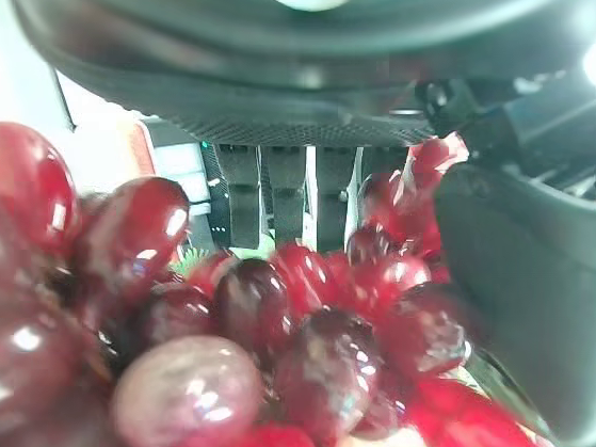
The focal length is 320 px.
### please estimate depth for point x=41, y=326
Around 6 centimetres

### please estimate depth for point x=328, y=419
Around 6 centimetres

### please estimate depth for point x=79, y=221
Around 7 centimetres

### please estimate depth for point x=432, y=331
Around 6 centimetres

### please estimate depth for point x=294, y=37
Around 4 centimetres

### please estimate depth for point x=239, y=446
Around 6 centimetres

